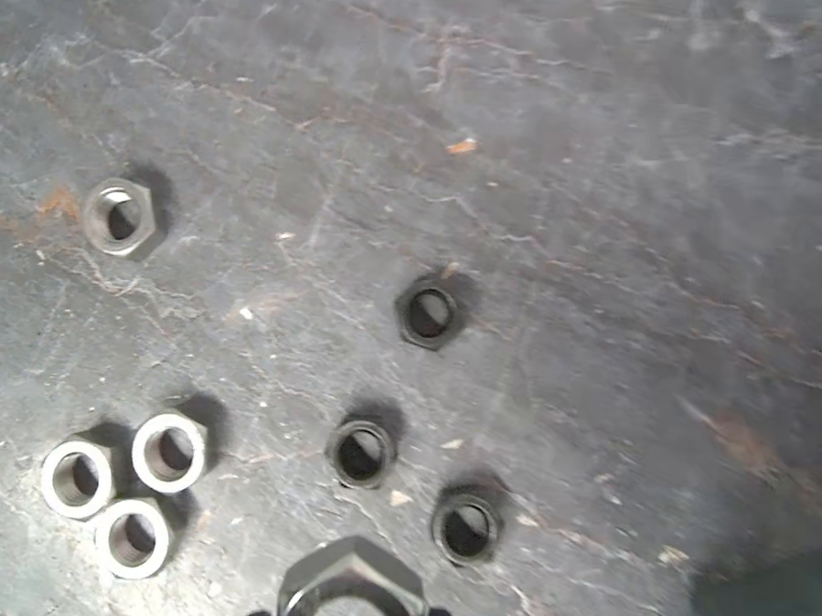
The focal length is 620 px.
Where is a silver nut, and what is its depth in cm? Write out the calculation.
Position in the image: (119, 218)
Endpoints: (108, 180), (130, 257)
Size in pixels = √((130 − 108)² + (257 − 180)²) = 80 px
True size ≈ 2.5 cm
Depth = focal length × true size ÷ size in pixels = 620 × 2.5 ÷ 80 = 19.4 cm
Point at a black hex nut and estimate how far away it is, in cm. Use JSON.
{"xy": [430, 310], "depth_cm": 20.4}
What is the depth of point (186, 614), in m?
0.205
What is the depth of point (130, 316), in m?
0.212
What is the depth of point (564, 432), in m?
0.201
